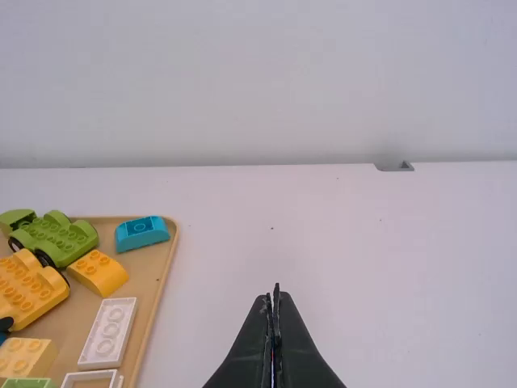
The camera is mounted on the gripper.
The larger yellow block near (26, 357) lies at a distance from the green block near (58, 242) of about 13.8 cm.
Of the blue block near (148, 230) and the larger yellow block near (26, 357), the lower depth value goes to the larger yellow block.
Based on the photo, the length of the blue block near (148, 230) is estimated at 5.8 cm.
